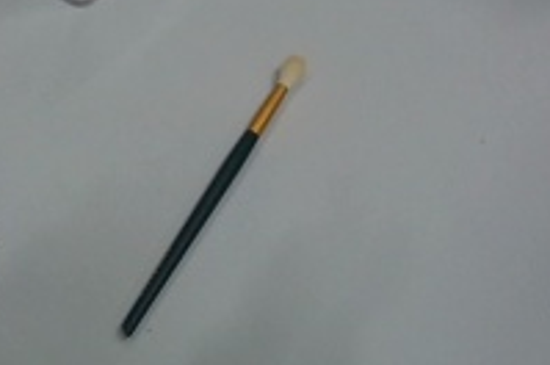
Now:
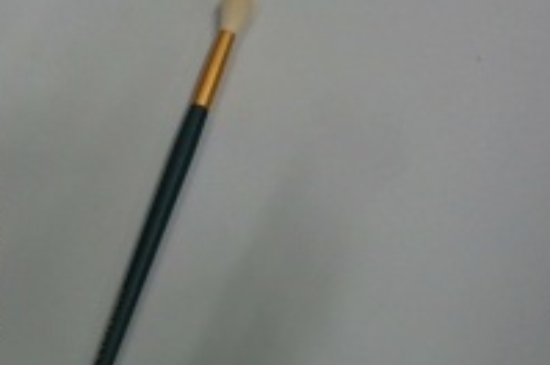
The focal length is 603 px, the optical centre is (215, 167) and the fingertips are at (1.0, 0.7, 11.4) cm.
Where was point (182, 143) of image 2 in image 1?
[234, 157]
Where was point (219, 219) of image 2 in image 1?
[255, 217]
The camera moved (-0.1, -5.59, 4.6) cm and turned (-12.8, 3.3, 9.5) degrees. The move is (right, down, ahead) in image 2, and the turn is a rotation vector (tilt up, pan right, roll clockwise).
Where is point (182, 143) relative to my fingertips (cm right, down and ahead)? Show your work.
Match in image 1: (234, 157)
Lens distortion: small
Corrected for the turn = (234, 157) rotated by (12.8, -3.3, -9.5) degrees = (186, 20)
Parallax in y = 20 - 143 = -123 px
Pixels from centre = 20 - 167 = -147 px
Depth = (focal length * move down - pixels from centre * move ahead) / parallax = (603 * (-5.59) - (-147) * 4.6) / (-123) = (-3370.77 - (-676.2)) / (-123) = -2694.57 / (-123) = 21.9 cm
Right of the camera = (x - centre x) * depth / focal length = (182 - 215) * 21.9 / 603 = -1.2 cm
Down from the camera = (y - centre y) * depth / focal length = (143 - 167) * 21.9 / 603 = -0.9 cm
From the fingertips = (right, down, depth) - fingertips = (-1.2, -0.9, 21.9) - (1.0, 0.7, 11.4) = (-2.2, -1.6, 10.5) cm
Between the fingers? no
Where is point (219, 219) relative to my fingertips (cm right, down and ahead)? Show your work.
Match in image 1: (255, 217)
Lens distortion: small
Corrected for the turn = (255, 217) rotated by (12.8, -3.3, -9.5) degrees = (217, 78)
Parallax in y = 78 - 219 = -141 px
Pixels from centre = 78 - 167 = -89 px
Depth = (focal length * move down - pixels from centre * move ahead) / parallax = (603 * (-5.59) - (-89) * 4.6) / (-141) = (-3370.77 - (-409.4)) / (-141) = -2961.37 / (-141) = 21.0 cm
Right of the camera = (x - centre x) * depth / focal length = (219 - 215) * 21.0 / 603 = 0.1 cm
Down from the camera = (y - centre y) * depth / focal length = (219 - 167) * 21.0 / 603 = 1.8 cm
From the fingertips = (right, down, depth) - fingertips = (0.1, 1.8, 21.0) - (1.0, 0.7, 11.4) = (-0.9, 1.1, 9.6) cm
Between the fingers? no
